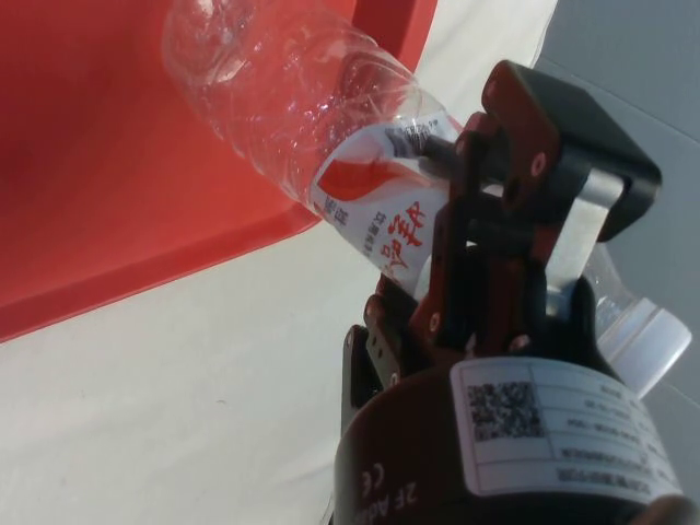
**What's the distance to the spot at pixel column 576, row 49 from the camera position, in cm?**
~95cm

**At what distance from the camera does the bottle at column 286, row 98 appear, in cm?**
~24cm

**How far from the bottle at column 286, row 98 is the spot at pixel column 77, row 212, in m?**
~0.13m

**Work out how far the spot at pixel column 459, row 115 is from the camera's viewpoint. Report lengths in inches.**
~21in

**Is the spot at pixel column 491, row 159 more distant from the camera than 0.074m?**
Yes

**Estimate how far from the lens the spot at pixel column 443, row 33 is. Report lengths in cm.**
~44cm

